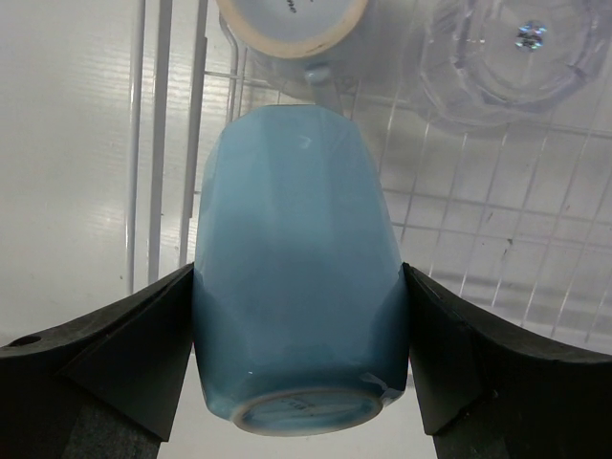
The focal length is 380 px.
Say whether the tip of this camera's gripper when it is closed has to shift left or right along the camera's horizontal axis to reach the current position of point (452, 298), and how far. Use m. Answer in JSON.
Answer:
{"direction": "right", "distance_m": 0.045}

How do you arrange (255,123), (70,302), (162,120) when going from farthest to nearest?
(70,302)
(162,120)
(255,123)

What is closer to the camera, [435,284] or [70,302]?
[435,284]

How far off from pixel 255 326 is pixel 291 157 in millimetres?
62

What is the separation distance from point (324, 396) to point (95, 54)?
318mm

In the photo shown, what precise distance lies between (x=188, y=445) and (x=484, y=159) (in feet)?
1.337

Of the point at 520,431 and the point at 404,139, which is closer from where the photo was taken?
the point at 520,431

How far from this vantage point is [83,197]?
1.076ft

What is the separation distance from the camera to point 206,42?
0.942ft

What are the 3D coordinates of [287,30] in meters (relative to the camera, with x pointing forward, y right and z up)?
(0.156, -0.011, 0.082)

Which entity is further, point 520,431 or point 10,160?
point 10,160

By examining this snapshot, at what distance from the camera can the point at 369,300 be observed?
11.1 cm

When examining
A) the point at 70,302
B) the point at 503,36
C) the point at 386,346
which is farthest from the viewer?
the point at 70,302

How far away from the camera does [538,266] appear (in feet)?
1.053

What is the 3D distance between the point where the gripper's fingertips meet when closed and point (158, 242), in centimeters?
22.9

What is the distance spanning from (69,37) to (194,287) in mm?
285

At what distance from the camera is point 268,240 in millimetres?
115

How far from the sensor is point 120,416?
89mm

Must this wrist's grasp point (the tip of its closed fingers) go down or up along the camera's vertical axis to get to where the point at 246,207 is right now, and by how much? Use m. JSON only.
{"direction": "up", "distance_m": 0.025}

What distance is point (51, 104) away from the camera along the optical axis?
307 millimetres

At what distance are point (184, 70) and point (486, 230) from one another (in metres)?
0.279

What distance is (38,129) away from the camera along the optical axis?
31.4 centimetres

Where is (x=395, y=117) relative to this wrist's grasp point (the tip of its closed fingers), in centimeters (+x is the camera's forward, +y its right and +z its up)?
(14.5, 7.0, 10.5)

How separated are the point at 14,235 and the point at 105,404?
0.347 meters

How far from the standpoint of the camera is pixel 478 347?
0.076m

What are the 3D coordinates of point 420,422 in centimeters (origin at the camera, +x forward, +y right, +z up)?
(37.2, 10.7, -19.4)

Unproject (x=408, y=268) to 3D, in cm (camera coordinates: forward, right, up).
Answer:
(13.8, 3.5, -1.5)
